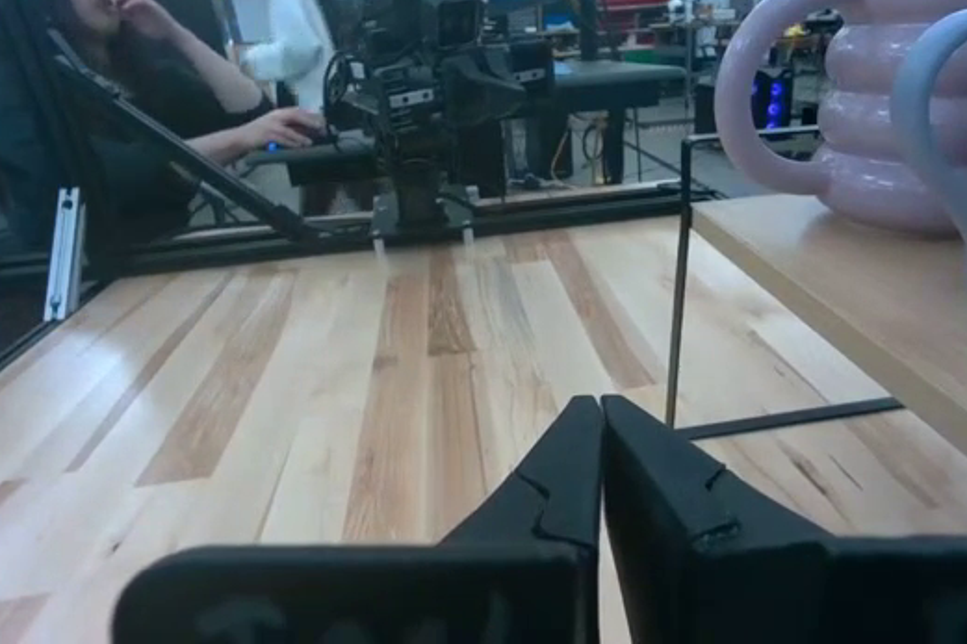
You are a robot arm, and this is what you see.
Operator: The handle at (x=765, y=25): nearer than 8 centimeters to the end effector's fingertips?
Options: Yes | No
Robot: No
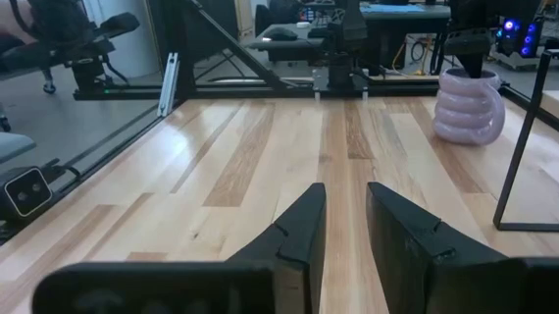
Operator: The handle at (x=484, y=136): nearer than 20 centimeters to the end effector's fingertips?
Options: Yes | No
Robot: No
